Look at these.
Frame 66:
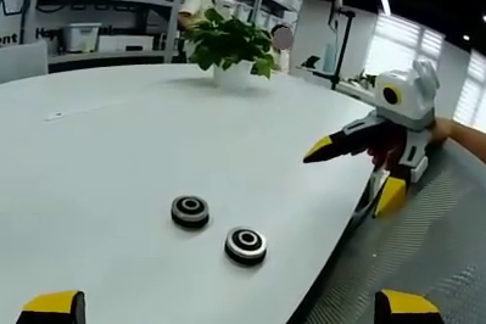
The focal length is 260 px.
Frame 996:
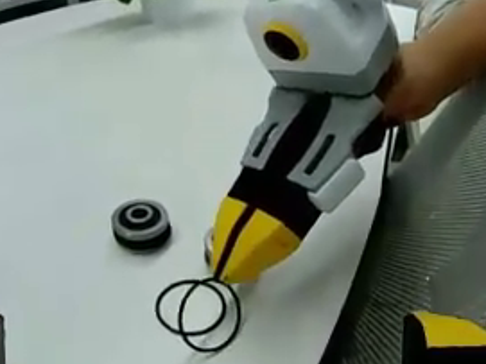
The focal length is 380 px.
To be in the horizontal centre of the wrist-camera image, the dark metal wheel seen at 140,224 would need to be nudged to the right.
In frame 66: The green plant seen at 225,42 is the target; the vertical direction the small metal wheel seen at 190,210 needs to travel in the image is up.
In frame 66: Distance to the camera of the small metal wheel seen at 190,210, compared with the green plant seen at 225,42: closer.
